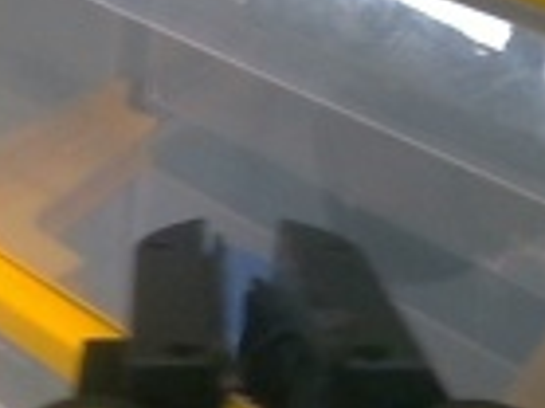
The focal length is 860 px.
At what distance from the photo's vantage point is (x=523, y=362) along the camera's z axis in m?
0.088

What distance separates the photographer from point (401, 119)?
9.4 centimetres

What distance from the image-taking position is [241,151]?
3.82 inches

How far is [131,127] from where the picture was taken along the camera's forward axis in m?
0.113

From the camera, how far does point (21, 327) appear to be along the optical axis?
156mm

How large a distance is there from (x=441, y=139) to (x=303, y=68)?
17mm

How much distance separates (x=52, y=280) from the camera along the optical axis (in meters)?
0.155

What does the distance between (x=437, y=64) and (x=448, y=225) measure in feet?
0.053

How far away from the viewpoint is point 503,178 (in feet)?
0.300

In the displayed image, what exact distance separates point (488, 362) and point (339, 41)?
0.122 feet

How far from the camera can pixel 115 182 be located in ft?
0.419

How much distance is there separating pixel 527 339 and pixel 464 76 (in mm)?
27

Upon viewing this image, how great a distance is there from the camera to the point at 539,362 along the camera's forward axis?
87 millimetres

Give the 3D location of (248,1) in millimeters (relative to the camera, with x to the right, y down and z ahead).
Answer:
(-3, -22, 96)

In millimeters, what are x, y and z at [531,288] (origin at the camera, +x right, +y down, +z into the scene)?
(29, 10, 102)

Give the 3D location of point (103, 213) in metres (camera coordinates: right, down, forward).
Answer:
(-0.027, 0.002, 0.136)
